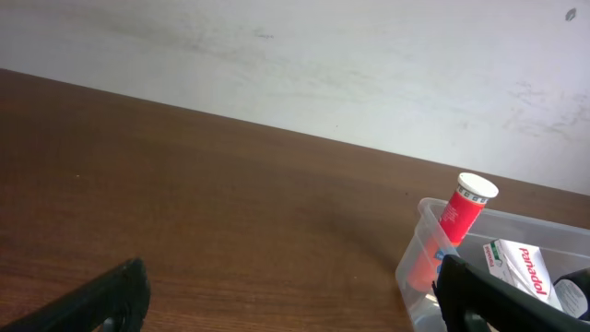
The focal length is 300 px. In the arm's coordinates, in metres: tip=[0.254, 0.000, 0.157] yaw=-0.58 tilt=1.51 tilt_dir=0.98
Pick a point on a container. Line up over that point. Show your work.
Container: pixel (562, 240)
Going straight down, the gripper lands: below the image
Offset right in the image ≈ 0.330 m
Offset up in the image ≈ 0.184 m
Image right, in the arm's axes = (cos(yaw), sin(yaw)) = (cos(-0.58), sin(-0.58)) = (0.836, -0.548)
Image up, in the arm's axes = (-sin(yaw), cos(yaw)) = (0.548, 0.836)
Move = offset right * image right + offset up * image up = 0.330 * (0.836, -0.548) + 0.184 * (0.548, 0.836) = (0.377, -0.027) m
Target = tip + move = (0.254, 0.000) + (0.377, -0.027) = (0.631, -0.027) m
Distance to move = sqrt(0.377^2 + (-0.027)^2) = 0.378 m
Lined up already (within 0.02 m)? 0.378 >= 0.02, so no
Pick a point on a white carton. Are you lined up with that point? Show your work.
White carton: pixel (513, 257)
Going straight down, the gripper lands: below the image
Offset right in the image ≈ 0.255 m
Offset up in the image ≈ 0.154 m
Image right, in the arm's axes = (cos(yaw), sin(yaw)) = (cos(-0.58), sin(-0.58)) = (0.836, -0.548)
Image up, in the arm's axes = (-sin(yaw), cos(yaw)) = (0.548, 0.836)
Move = offset right * image right + offset up * image up = 0.255 * (0.836, -0.548) + 0.154 * (0.548, 0.836) = (0.298, -0.011) m
Target = tip + move = (0.254, 0.000) + (0.298, -0.011) = (0.552, -0.011) m
Distance to move = sqrt(0.298^2 + (-0.011)^2) = 0.298 m
Lined up (within 0.02 m)? 0.298 >= 0.02, so no
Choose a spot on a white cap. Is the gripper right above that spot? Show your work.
White cap: pixel (477, 185)
Going straight down, the gripper lands: below the image
Offset right in the image ≈ 0.176 m
Offset up in the image ≈ 0.158 m
Image right, in the arm's axes = (cos(yaw), sin(yaw)) = (cos(-0.58), sin(-0.58)) = (0.836, -0.548)
Image up, in the arm's axes = (-sin(yaw), cos(yaw)) = (0.548, 0.836)
Move = offset right * image right + offset up * image up = 0.176 * (0.836, -0.548) + 0.158 * (0.548, 0.836) = (0.234, 0.036) m
Target = tip + move = (0.254, 0.000) + (0.234, 0.036) = (0.488, 0.036) m
Distance to move = sqrt(0.234^2 + 0.036^2) = 0.237 m
Lined up (within 0.02 m)? 0.237 >= 0.02, so no
